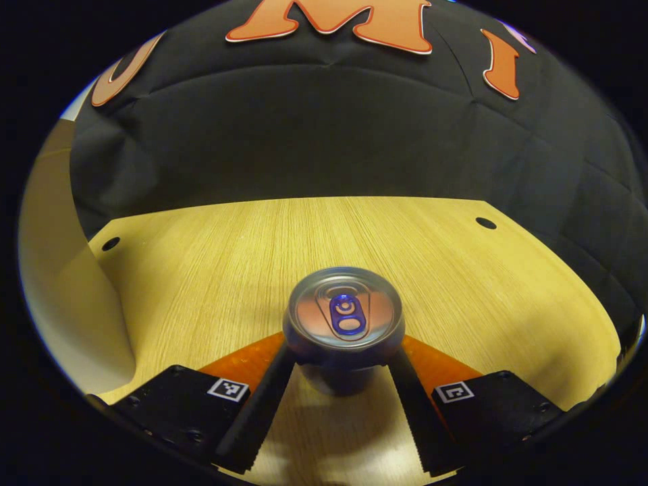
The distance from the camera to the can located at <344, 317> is 3.9 inches.
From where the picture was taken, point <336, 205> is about 18.0 inches away.
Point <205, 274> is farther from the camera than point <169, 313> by 2.6 inches.
